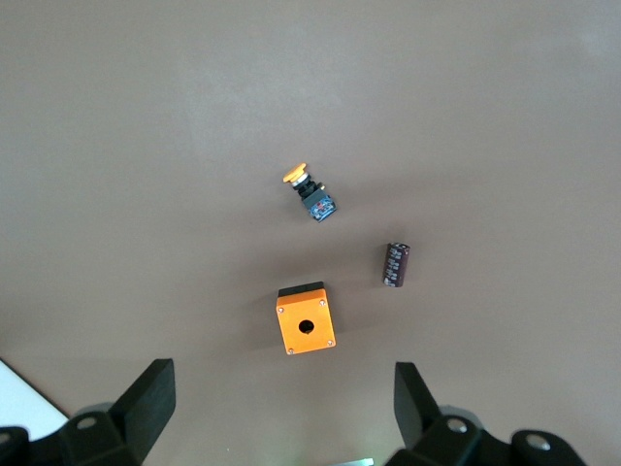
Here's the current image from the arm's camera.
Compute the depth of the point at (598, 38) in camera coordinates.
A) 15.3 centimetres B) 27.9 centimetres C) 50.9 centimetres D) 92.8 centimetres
C) 50.9 centimetres

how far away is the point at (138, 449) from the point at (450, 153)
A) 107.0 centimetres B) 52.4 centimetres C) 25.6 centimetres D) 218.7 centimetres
B) 52.4 centimetres

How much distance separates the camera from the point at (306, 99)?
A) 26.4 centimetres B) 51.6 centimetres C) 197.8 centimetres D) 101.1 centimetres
B) 51.6 centimetres

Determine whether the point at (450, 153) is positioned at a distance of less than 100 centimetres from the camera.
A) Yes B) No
A) Yes

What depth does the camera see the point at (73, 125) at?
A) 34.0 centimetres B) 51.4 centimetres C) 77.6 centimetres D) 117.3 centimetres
B) 51.4 centimetres

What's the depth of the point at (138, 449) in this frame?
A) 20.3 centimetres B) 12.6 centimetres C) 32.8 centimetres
B) 12.6 centimetres

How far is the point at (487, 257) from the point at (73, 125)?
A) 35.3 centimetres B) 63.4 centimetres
B) 63.4 centimetres

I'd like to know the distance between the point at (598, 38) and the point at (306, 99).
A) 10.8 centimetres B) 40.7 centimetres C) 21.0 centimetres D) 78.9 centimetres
B) 40.7 centimetres

